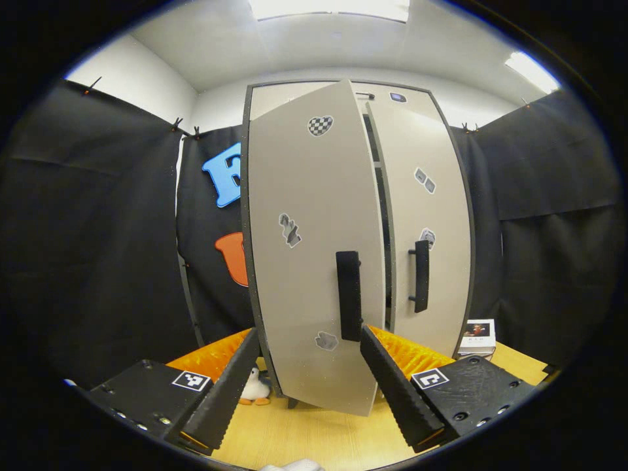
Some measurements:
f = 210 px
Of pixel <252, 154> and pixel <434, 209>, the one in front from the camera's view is pixel <434, 209>.
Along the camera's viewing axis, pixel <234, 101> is 132.0 centimetres out.
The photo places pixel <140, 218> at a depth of 65.0 centimetres.
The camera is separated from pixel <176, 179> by 90.8 centimetres.
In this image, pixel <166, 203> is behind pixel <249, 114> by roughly 41.0 centimetres.
